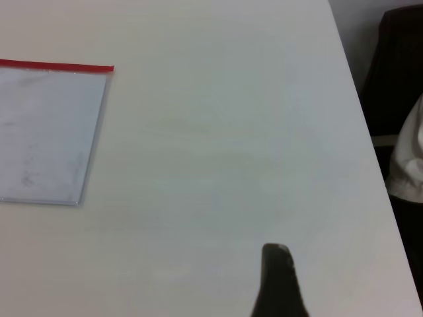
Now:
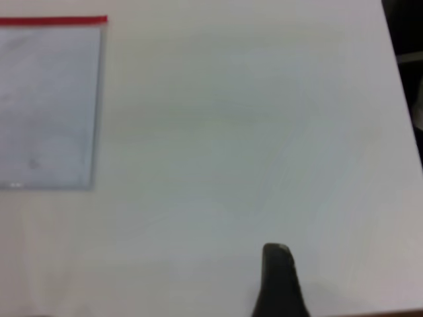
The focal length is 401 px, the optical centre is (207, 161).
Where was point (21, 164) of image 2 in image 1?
[15, 181]
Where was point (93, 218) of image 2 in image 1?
[78, 233]
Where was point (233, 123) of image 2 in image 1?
[219, 158]
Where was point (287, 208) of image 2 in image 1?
[267, 235]
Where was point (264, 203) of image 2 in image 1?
[245, 229]
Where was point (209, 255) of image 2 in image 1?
[190, 275]
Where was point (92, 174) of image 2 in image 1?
[82, 193]
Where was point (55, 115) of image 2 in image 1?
[54, 141]
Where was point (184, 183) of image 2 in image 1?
[169, 207]
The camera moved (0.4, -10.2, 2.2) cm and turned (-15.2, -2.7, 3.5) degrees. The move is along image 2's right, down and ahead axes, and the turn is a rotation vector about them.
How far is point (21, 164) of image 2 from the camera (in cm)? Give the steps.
In image 1: (15, 181)
Lens distortion: small
Without the rotation = (15, 181) rotated by (15.2, 2.7, -3.5) degrees = (33, 85)
Parallax in y = 85 − 164 = -79 px
Pixels from centre = 85 − 161 = -76 px
Depth = (focal length × move down − pixels from centre × move ahead) / parallax = (401 × (-10.2) − (-76) × 2.2) / (-79) = (-4090.2 − (-167.2)) / (-79) = -3923 / (-79) = 49.7 cm
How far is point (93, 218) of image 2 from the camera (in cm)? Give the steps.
In image 1: (78, 233)
Lens distortion: small
Without the rotation = (78, 233) rotated by (15.2, 2.7, -3.5) degrees = (102, 133)
Parallax in y = 133 − 218 = -85 px
Pixels from centre = 133 − 161 = -28 px
Depth = (focal length × move down − pixels from centre × move ahead) / parallax = (401 × (-10.2) − (-28) × 2.2) / (-85) = (-4090.2 − (-61.6)) / (-85) = -4028.6 / (-85) = 47.4 cm
